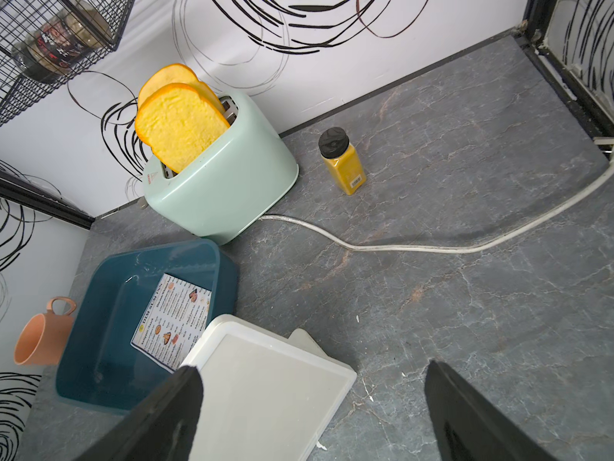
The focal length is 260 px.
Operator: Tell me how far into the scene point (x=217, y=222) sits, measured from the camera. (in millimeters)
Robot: 459 millimeters from the camera.
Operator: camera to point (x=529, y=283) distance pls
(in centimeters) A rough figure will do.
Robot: It's 29 centimeters away.
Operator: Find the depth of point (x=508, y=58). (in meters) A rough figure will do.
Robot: Looks like 0.41 meters.
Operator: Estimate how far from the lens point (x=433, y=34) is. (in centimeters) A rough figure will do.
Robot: That's 45 centimeters.
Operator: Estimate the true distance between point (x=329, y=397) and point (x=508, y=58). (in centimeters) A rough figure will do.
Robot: I get 55 centimeters.
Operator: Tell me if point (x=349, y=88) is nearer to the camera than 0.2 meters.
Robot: No.
